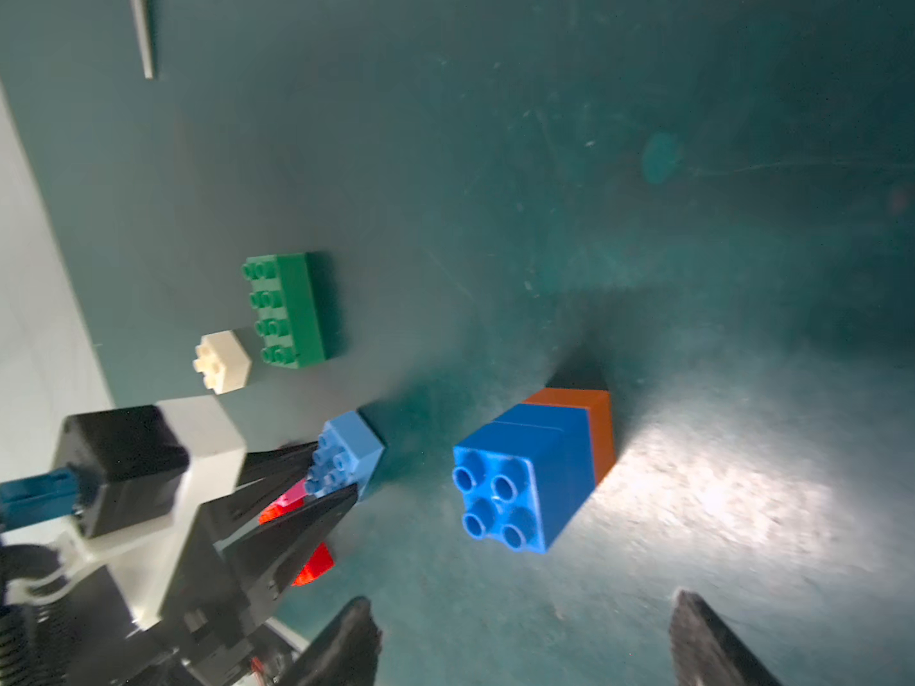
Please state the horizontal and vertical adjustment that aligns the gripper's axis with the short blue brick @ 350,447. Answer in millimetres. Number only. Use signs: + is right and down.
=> [-97, 61]
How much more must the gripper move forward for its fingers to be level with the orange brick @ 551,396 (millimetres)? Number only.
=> 93
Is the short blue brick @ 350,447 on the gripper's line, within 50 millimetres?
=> no
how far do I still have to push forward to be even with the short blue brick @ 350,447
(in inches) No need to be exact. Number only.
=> 6
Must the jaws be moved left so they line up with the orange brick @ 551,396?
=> no
